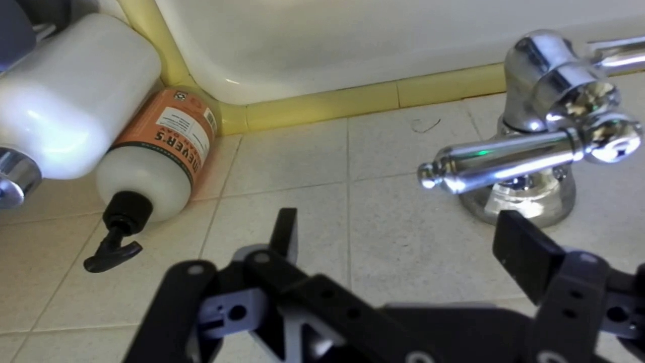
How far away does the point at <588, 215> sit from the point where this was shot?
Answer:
0.23 m
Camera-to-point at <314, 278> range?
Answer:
0.10 m
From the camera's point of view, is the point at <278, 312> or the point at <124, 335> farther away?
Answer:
the point at <124, 335>
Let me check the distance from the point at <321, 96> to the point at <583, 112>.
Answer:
0.25 m
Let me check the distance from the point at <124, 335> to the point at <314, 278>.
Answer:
0.20 m
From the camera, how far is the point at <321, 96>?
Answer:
0.37 m
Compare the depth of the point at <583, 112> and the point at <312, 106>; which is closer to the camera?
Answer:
the point at <583, 112>
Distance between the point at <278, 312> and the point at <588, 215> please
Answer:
0.22 m
